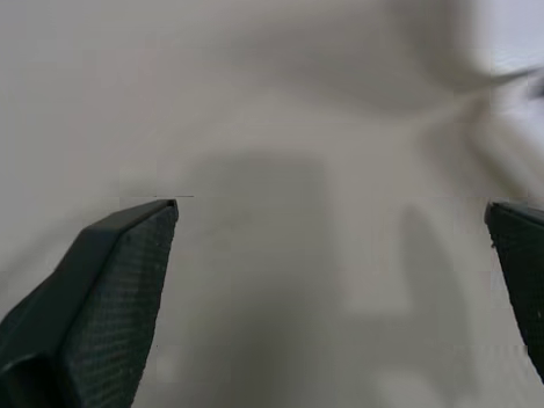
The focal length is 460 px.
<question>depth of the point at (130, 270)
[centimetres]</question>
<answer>7.8 centimetres</answer>
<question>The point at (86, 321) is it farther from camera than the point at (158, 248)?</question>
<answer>No</answer>
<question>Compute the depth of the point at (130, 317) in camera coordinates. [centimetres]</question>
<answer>7.9 centimetres</answer>
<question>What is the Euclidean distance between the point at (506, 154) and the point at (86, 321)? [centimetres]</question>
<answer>16.1 centimetres</answer>
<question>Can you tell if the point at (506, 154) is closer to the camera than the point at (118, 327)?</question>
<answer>No</answer>
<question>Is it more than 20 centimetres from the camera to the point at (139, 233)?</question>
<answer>No</answer>
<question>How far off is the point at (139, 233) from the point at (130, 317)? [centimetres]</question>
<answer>1.4 centimetres</answer>
